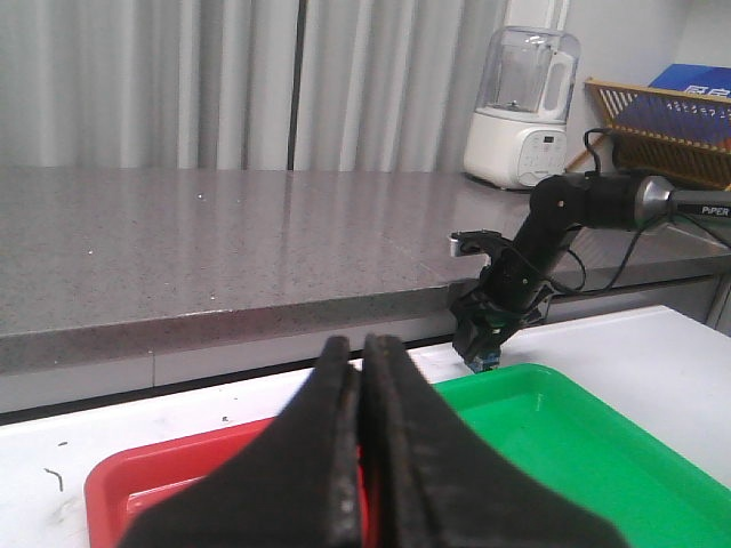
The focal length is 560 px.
What depth would a depth sensor at the camera report for the red tray @ (149, 490) in centimeters?
About 48 centimeters
Need depth of the blender @ (521, 109) from the camera. Answer in centimeters.
About 132 centimeters
Checking: how far is the spot at (375, 505) from my camera right now in centimeters?
About 9 centimeters
Given the spot at (344, 233) and the spot at (224, 86), return the one closer to the camera.
The spot at (344, 233)
How far do you reckon the spot at (224, 86) is from the red tray @ (149, 490) in centimeters?
About 87 centimeters
What's the depth of the spot at (227, 113) in this frame in centimeters?
About 118 centimeters
How far is the spot at (50, 113) from me, looking through this camera in centimeters?
About 103 centimeters
Could you estimate how far the spot at (632, 307) is from the camera in centimeters?
About 101 centimeters
